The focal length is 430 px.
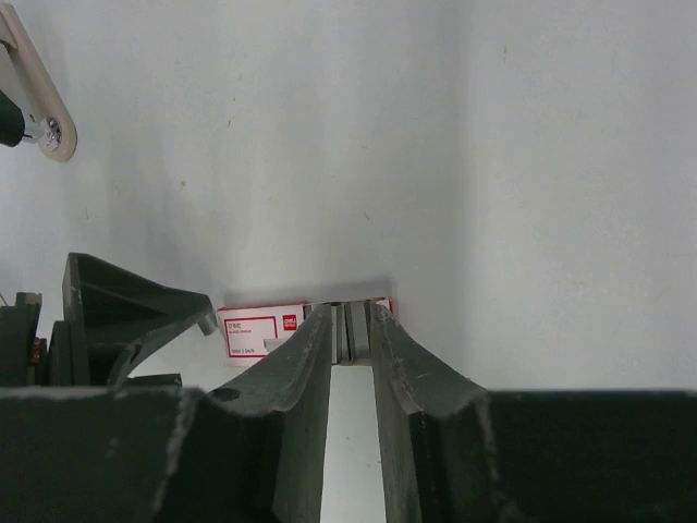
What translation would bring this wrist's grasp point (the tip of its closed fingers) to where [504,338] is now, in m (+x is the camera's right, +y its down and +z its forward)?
(0.086, 0.024, 0.088)

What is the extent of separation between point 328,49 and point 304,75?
0.072ft

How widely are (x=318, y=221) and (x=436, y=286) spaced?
86 mm

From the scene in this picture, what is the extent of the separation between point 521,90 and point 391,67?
0.076 meters

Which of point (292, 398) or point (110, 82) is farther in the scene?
point (110, 82)

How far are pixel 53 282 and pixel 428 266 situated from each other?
0.337 metres

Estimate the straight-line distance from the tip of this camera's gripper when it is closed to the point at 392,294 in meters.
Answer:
0.113

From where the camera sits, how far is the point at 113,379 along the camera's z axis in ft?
0.684

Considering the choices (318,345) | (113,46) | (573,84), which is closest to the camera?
(318,345)

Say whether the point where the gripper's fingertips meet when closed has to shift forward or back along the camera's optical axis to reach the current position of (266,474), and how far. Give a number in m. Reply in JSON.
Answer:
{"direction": "back", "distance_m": 0.092}

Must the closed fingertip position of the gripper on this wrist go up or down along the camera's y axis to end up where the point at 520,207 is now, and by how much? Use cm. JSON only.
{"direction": "up", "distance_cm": 4.8}

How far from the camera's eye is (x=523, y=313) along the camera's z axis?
0.763ft

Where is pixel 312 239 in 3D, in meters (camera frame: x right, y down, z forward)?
(-0.027, -0.017, 0.279)

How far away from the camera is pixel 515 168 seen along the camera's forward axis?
0.229 m

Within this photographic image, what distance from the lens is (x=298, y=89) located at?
0.901 ft

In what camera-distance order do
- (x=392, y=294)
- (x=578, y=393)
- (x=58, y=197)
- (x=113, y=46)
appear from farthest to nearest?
(x=58, y=197) > (x=113, y=46) > (x=392, y=294) > (x=578, y=393)

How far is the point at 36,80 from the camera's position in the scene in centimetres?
35.3

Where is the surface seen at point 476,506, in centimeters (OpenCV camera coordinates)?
(1.0, 2.0, 3.5)

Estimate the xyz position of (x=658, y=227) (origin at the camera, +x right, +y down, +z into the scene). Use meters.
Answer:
(0.149, -0.018, 0.206)

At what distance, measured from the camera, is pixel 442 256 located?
24.7 cm

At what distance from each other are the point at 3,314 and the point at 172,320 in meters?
0.077

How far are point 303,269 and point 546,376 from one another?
0.519 ft

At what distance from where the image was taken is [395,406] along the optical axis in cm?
6.4

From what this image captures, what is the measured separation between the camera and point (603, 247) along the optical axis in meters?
0.216

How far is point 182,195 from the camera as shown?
12.49 inches

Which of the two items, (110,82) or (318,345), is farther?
(110,82)

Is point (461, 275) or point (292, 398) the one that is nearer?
point (292, 398)
